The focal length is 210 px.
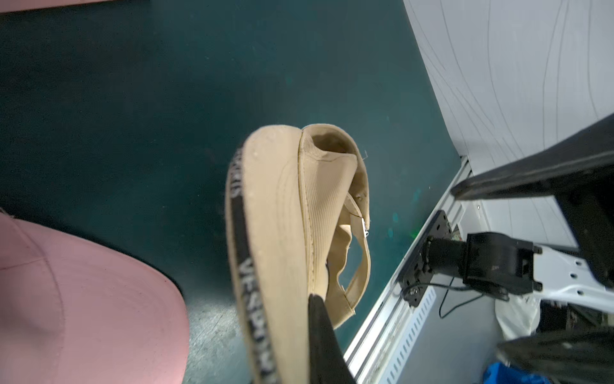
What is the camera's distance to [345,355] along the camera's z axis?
11.94 inches

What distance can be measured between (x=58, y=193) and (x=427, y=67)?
2.245ft

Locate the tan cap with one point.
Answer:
(275, 216)

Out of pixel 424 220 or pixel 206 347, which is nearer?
pixel 206 347

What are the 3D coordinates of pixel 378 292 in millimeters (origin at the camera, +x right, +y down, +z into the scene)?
(124, 165, 354)

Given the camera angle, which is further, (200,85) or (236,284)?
(200,85)

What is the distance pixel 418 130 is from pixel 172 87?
446mm

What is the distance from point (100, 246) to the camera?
17.0 cm

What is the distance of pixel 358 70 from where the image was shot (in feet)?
1.19

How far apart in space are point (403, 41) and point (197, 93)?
43.5cm

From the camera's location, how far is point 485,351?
0.56m

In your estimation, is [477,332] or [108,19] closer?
[108,19]

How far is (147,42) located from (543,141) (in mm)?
710

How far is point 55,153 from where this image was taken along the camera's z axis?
164mm

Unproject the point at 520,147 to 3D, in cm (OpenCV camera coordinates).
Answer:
(49.5, -8.1, 49.0)

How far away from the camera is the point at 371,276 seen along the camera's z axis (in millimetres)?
347

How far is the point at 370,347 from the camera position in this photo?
33.2 centimetres

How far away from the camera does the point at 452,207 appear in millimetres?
515
